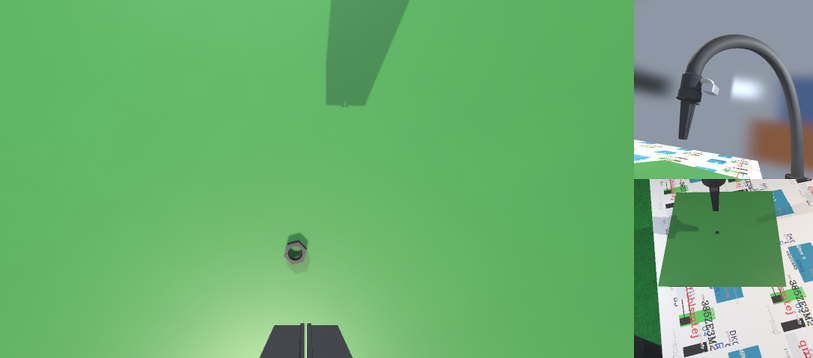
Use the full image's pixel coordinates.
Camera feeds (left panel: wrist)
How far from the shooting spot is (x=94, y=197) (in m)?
0.236

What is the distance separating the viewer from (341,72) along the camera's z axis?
230 millimetres

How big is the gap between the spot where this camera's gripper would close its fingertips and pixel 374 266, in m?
0.111

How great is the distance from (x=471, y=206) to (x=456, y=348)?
0.070 meters

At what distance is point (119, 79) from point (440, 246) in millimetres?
170

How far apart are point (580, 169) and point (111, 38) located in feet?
0.744

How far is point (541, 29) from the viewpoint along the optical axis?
0.749ft

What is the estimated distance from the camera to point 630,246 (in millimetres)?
237

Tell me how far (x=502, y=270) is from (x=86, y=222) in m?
0.201

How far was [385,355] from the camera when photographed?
0.242 meters

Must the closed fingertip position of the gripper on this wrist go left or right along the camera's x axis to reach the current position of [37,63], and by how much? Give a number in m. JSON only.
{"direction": "left", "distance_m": 0.127}

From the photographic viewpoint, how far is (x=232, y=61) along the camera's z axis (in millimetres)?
230

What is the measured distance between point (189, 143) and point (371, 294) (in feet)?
0.369

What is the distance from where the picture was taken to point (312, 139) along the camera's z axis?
23.3cm

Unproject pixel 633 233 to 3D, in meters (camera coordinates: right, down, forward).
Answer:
(0.151, 0.026, 0.236)

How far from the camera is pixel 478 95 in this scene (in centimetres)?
23.1

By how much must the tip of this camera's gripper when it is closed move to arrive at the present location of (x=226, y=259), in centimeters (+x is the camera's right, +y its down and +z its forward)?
(-4.1, -0.8, 10.6)

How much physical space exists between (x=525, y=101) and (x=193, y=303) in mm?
184

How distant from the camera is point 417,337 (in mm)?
242

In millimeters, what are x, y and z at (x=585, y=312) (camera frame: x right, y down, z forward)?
(129, 64, 240)

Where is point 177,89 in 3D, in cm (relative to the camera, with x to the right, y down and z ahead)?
(-6.5, -4.1, 23.1)
